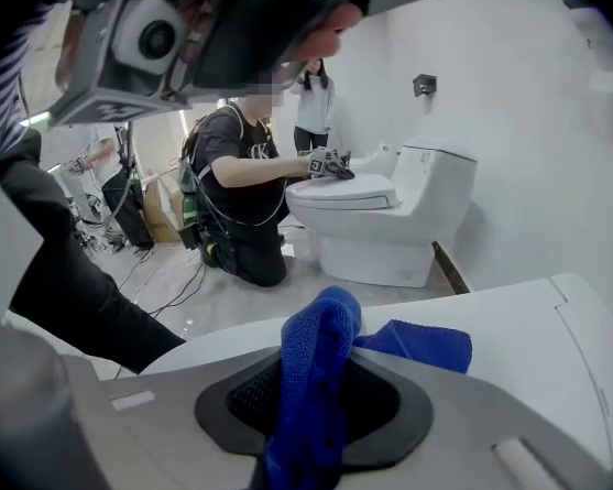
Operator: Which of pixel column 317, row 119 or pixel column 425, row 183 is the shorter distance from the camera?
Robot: pixel column 425, row 183
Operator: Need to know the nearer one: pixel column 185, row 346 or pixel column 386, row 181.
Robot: pixel column 185, row 346
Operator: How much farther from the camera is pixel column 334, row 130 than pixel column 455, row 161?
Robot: 166.7 cm
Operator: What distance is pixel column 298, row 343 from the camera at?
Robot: 8.1 cm
